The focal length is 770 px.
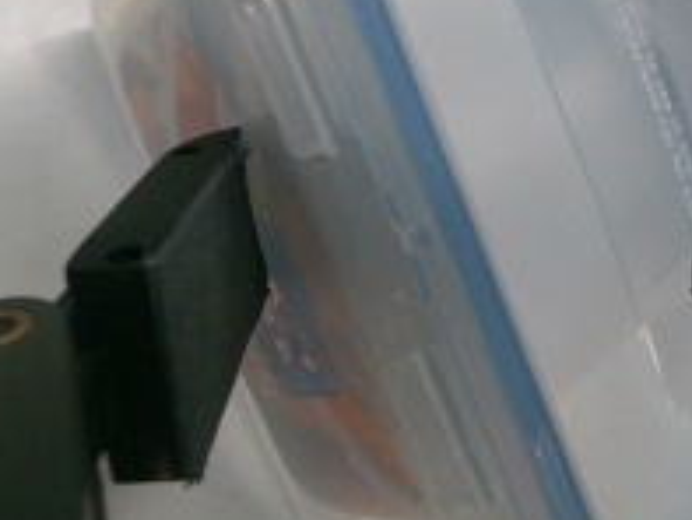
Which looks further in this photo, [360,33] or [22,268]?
[22,268]

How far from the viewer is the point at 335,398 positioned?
110 millimetres

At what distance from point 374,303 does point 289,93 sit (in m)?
0.027

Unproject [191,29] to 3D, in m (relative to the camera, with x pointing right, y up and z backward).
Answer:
(-0.020, 0.031, -0.102)

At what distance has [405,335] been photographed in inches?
3.60

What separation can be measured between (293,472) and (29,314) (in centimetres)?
7.7

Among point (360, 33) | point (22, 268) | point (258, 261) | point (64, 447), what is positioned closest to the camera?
point (64, 447)

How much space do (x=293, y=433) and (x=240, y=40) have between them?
73mm

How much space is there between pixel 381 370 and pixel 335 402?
0.62 inches

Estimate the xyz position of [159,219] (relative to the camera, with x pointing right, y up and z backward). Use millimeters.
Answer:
(-19, 4, -82)

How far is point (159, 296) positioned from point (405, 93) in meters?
0.033

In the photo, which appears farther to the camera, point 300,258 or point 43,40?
point 43,40

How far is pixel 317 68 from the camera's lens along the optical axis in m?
0.085

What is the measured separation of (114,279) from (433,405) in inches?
1.58

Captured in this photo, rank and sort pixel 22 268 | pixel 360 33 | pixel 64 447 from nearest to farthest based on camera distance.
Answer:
1. pixel 64 447
2. pixel 360 33
3. pixel 22 268

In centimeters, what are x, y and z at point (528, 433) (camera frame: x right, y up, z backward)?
(2.1, -2.0, -8.9)

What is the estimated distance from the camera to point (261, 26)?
87 mm

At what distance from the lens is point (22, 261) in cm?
12.6

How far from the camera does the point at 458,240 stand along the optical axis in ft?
0.280

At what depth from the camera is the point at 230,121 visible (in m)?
0.102

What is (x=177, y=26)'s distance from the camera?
0.105 m

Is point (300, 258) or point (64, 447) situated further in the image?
point (300, 258)

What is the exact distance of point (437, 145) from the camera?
0.084m
